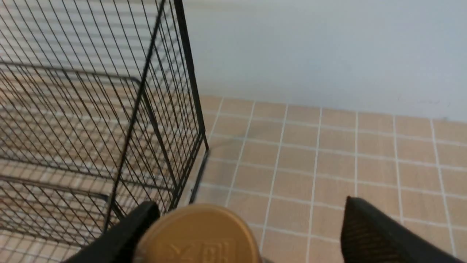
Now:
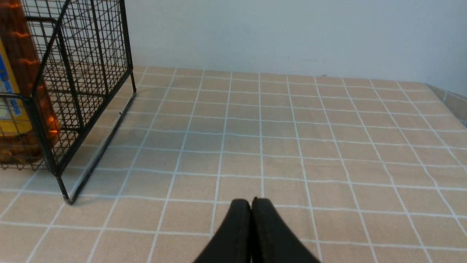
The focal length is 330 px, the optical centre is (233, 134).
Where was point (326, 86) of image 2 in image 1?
[447, 143]
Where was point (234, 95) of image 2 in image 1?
[323, 158]
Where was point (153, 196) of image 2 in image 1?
out of view
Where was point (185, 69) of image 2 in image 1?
[264, 104]
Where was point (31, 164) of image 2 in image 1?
out of view
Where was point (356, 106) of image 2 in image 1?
out of view
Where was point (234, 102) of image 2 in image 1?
[323, 172]
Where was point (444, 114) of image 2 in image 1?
out of view
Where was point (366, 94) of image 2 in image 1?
out of view
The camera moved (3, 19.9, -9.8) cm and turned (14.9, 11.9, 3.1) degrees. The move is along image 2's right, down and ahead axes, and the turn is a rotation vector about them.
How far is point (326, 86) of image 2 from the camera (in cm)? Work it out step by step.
Match in image 1: (447, 143)
Lens distortion: small
With the camera's turn undone = (447, 143) rotated by (-14.9, -11.9, -3.1) degrees = (368, 217)
Shift in y = 217 - 86 = 131 px
Pixels from centre = 217 - 134 = 83 px
Depth = (focal length · move down - pixels from centre · move ahead) / shift = (330 · 19.9 - 83 · (-9.8)) / 131 = (6567 - (-813.4)) / 131 = 7380.4 / 131 = 56.3 cm
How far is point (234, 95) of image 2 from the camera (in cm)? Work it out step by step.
Match in image 1: (323, 158)
Lens distortion: small
With the camera's turn undone = (323, 158) rotated by (-14.9, -11.9, -3.1) degrees = (258, 243)
Shift in y = 243 - 95 = 148 px
Pixels from centre = 243 - 134 = 109 px
Depth = (focal length · move down - pixels from centre · move ahead) / shift = (330 · 19.9 - 109 · (-9.8)) / 148 = (6567 - (-1068.2)) / 148 = 7635.2 / 148 = 51.6 cm
